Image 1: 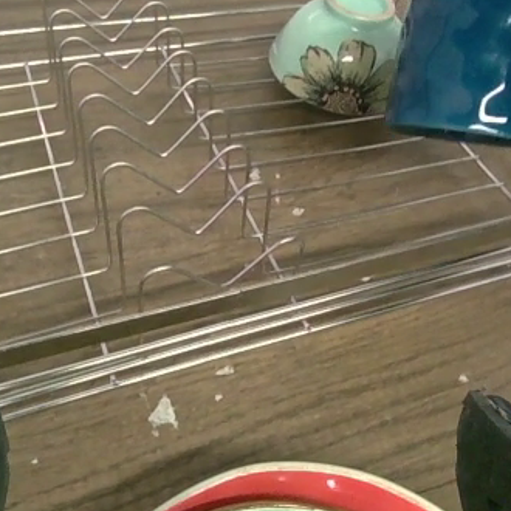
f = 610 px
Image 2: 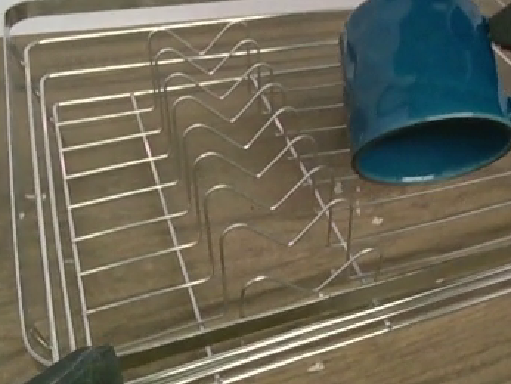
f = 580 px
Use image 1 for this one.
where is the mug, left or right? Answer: Right.
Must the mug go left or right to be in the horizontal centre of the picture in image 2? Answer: Left.
